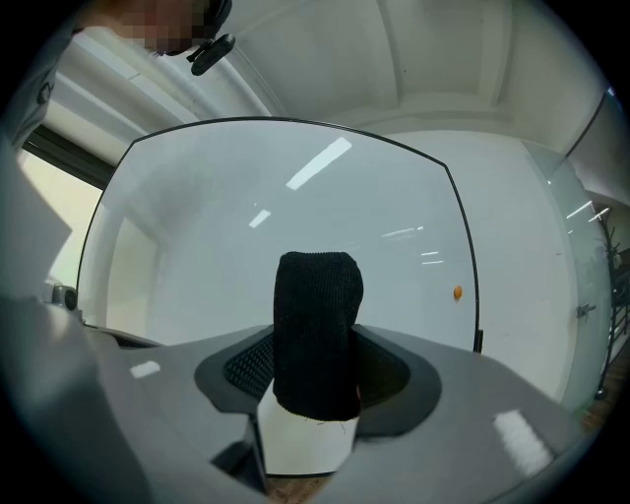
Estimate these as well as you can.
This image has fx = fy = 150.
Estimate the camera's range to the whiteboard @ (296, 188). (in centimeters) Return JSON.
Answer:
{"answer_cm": 28.0}
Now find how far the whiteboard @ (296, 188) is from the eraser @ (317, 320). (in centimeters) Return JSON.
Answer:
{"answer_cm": 25.5}
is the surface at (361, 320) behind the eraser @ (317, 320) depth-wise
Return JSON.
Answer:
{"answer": true}
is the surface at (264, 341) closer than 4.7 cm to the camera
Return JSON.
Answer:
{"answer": false}
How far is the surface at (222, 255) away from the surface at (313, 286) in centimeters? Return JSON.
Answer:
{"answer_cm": 19.7}
